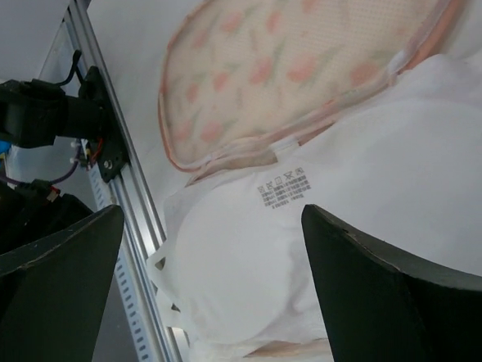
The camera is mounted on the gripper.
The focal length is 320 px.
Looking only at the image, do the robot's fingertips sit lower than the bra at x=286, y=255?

no

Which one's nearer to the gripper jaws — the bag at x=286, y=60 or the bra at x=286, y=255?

the bra

